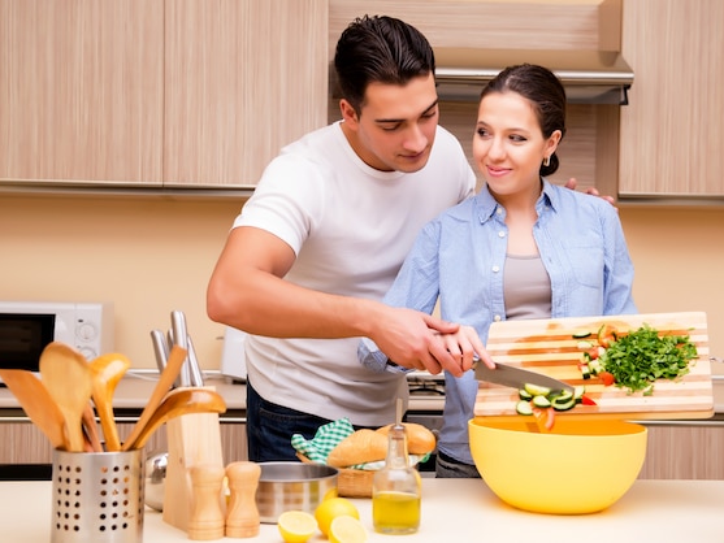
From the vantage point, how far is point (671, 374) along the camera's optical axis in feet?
5.17

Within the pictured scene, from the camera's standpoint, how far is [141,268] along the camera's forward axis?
11.6 ft

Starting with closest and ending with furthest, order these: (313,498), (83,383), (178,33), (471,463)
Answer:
(83,383) → (313,498) → (471,463) → (178,33)

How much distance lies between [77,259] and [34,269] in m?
0.15

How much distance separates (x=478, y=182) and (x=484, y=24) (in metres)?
0.54

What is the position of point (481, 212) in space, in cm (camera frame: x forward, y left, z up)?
(203, -24, 12)

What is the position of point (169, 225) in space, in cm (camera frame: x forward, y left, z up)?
(353, 66, 16)

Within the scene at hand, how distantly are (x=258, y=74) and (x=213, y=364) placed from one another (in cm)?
102

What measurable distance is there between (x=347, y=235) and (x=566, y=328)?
0.59 m

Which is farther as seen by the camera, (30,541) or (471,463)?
(471,463)

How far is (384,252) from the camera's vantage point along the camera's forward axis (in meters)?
2.11

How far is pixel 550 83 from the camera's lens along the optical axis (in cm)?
201

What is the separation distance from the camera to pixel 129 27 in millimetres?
3137

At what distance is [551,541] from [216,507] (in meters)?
0.45

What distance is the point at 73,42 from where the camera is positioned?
3.13 meters

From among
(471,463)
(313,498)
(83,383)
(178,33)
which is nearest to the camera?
(83,383)

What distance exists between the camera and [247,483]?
1.37 meters

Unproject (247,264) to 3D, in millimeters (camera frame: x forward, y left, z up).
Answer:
(1774, 199, 12)

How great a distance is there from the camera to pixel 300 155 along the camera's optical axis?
82.2 inches

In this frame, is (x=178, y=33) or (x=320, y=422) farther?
(x=178, y=33)

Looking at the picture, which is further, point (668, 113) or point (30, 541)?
point (668, 113)

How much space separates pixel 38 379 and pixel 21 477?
3.25ft

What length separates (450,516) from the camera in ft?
4.88
